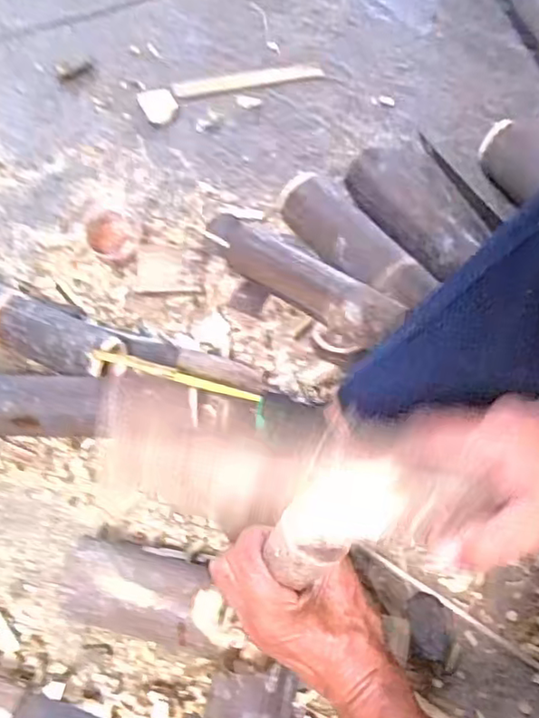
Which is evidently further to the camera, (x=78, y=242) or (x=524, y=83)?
(x=524, y=83)

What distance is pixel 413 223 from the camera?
80.2 centimetres

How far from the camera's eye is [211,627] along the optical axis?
19.34 inches

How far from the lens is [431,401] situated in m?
0.501

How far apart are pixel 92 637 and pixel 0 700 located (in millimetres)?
97

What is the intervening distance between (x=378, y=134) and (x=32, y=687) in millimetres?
854

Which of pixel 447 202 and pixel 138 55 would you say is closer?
pixel 447 202

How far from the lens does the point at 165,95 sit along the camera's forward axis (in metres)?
0.995

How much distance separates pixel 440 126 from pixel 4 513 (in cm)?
81.7

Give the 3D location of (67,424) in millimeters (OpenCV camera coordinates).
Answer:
(-202, 72, 624)

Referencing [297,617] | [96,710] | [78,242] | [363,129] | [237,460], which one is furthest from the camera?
[363,129]

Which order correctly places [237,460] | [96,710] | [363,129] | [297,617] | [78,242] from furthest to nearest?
[363,129], [78,242], [96,710], [297,617], [237,460]

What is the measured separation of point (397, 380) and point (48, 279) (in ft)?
1.574

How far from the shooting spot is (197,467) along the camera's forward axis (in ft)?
0.974

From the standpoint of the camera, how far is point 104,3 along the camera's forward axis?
1118mm

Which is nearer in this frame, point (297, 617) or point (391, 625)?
point (297, 617)

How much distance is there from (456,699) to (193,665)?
246 mm

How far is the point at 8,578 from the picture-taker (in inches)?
22.08

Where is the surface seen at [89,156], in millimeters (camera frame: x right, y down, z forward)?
(-241, -253, 919)

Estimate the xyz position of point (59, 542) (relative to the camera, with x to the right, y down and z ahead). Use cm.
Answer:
(-20.7, 18.4, 58.6)

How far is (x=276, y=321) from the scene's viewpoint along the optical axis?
776 mm

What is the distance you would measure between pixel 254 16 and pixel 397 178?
43.5 centimetres

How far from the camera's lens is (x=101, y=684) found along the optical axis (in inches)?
19.86
